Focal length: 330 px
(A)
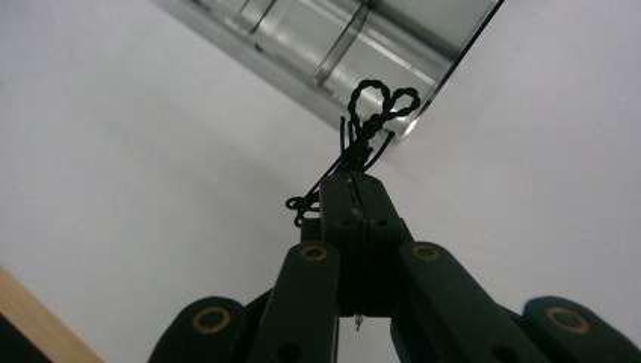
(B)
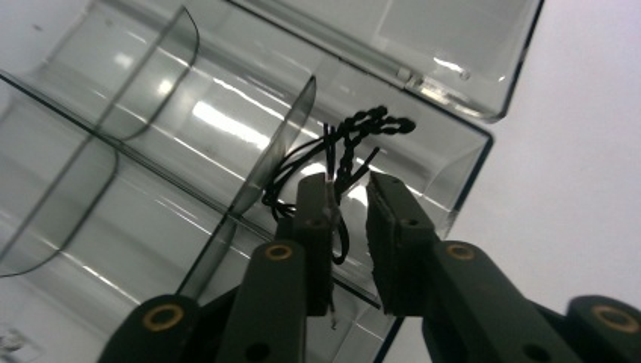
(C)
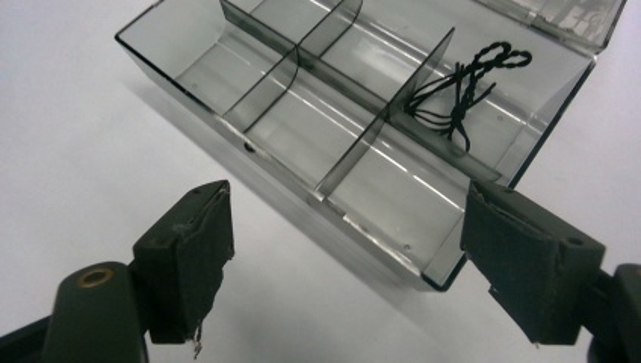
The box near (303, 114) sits 18.5 centimeters from the camera.
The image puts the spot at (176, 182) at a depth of 17.7 centimeters.
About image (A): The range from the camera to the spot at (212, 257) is 22.3 centimeters.
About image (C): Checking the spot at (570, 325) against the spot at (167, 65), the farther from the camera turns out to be the spot at (167, 65).
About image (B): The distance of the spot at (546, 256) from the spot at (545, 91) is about 7.3 centimeters.
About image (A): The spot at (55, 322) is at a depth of 23.7 centimeters.
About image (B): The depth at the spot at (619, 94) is 14.7 centimeters.
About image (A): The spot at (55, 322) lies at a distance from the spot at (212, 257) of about 13.1 centimeters.
